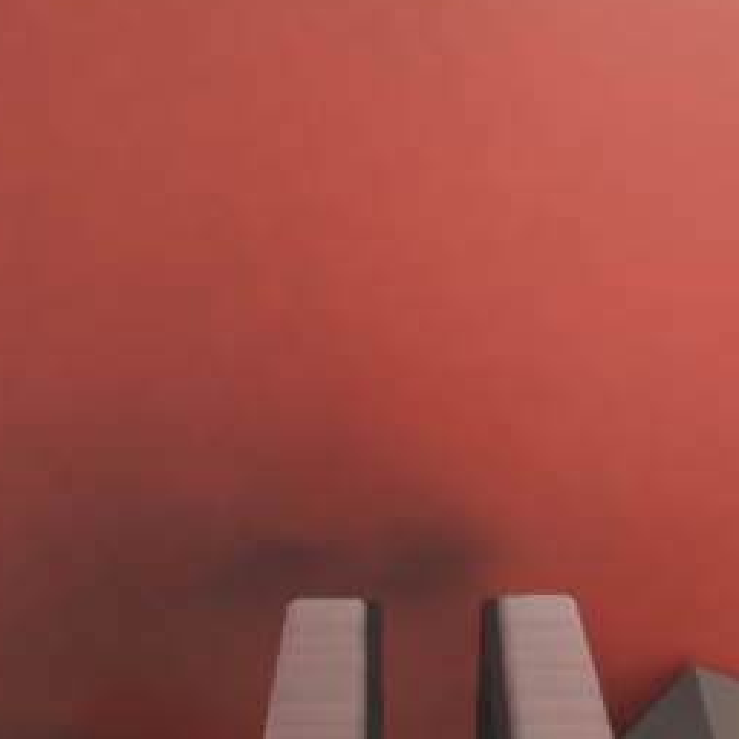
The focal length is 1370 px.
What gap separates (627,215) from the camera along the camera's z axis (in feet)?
0.380

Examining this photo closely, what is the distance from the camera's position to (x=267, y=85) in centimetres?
10.8

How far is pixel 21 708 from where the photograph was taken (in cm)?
15.1

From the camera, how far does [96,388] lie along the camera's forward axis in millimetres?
125

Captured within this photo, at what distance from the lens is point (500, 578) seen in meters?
0.141
